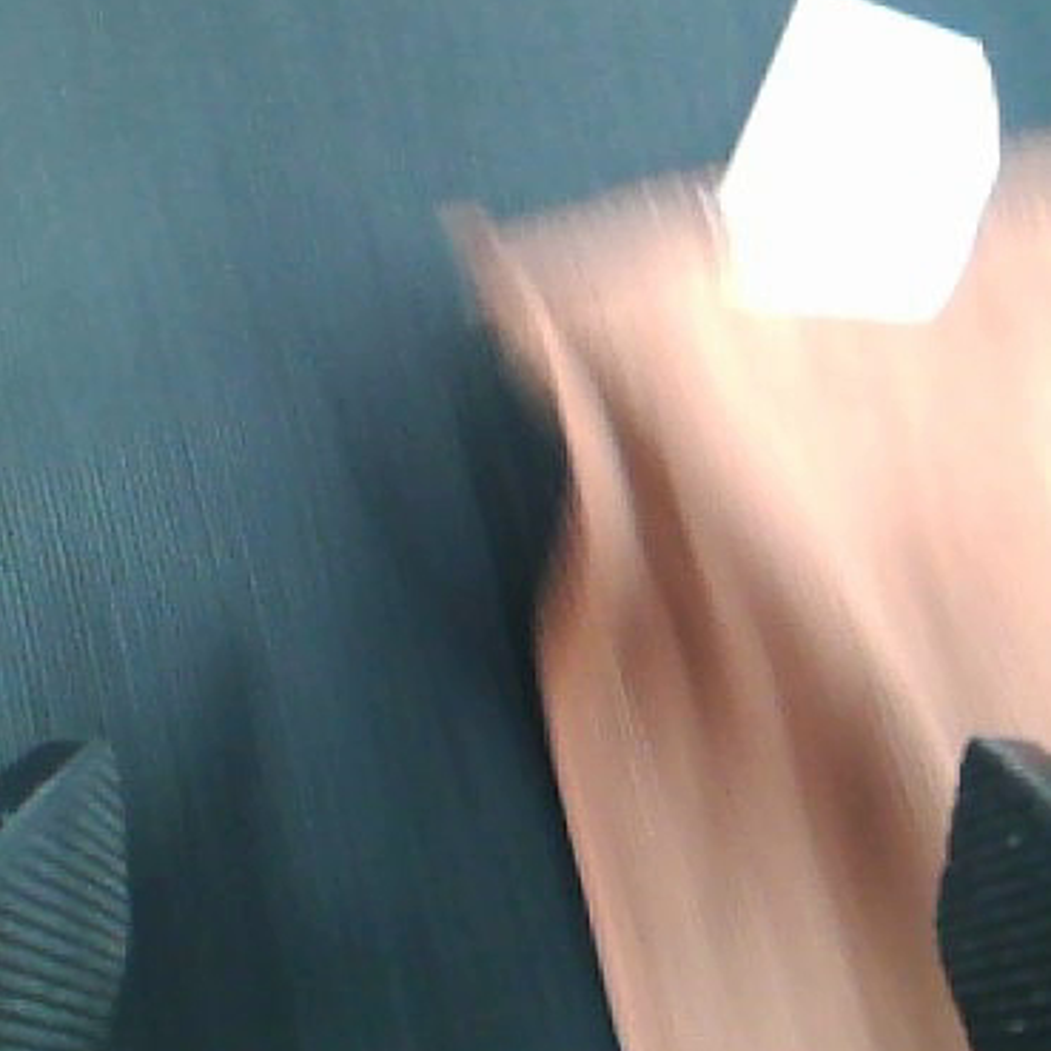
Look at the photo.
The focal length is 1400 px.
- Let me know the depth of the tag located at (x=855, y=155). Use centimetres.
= 22.0
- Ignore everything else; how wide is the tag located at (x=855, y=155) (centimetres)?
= 3.9
